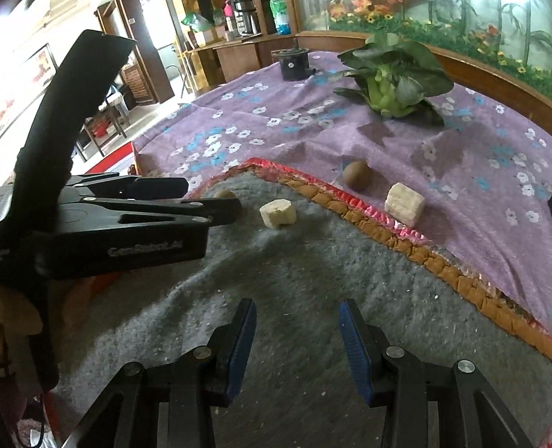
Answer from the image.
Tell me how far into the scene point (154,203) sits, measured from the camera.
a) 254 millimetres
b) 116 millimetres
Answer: b
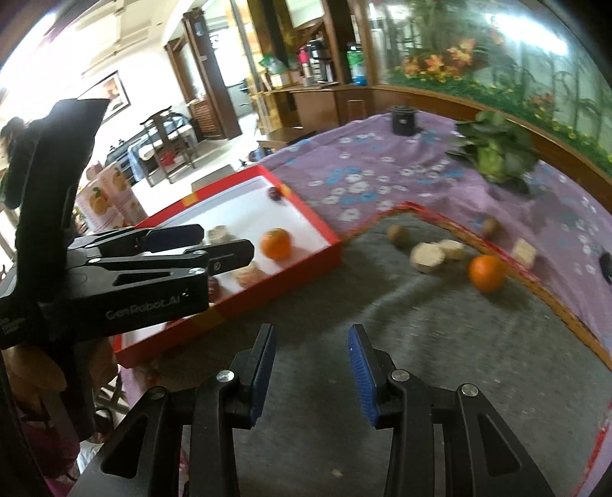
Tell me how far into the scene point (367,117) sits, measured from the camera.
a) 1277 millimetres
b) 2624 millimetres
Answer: a
